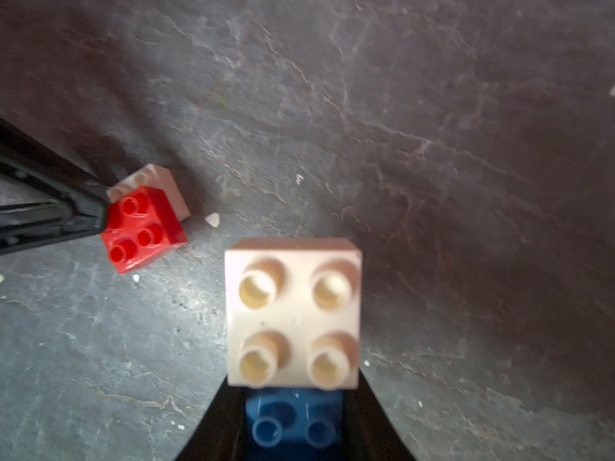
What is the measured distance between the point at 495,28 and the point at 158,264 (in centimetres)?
24.2

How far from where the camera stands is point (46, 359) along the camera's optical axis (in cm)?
16.4

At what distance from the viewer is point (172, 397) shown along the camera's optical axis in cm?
16.5

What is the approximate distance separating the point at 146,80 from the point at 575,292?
28.5 cm

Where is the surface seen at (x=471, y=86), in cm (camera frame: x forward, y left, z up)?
(15.8, -9.5, 7.8)

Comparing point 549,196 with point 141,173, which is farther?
point 549,196

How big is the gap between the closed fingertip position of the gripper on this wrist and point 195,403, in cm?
11.1

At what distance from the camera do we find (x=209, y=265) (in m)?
0.162

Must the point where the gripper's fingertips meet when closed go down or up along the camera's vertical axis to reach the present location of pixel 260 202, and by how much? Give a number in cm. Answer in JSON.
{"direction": "up", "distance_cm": 6.6}

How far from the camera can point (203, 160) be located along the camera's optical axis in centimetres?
16.0

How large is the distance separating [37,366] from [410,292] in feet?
0.827

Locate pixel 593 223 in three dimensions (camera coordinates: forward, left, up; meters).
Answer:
(0.160, -0.161, 0.004)

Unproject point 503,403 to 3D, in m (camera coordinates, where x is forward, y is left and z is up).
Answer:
(0.164, -0.114, -0.095)

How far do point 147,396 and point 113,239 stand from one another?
0.352 feet

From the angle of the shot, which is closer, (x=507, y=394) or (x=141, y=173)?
(x=141, y=173)

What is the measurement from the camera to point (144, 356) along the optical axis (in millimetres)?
164

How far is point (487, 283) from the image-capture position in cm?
16.2

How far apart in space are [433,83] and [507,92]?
4.1 cm

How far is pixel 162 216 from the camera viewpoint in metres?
0.128

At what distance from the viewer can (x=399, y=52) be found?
15.7cm

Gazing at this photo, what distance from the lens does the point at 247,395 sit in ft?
0.224

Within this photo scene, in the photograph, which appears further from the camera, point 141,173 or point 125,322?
point 125,322

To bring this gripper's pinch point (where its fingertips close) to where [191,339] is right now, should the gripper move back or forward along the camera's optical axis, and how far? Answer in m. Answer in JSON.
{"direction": "forward", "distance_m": 0.068}

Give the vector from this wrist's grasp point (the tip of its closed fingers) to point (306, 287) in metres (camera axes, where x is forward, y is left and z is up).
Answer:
(-0.037, -0.007, 0.037)

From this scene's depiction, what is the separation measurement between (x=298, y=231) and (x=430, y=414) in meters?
0.131
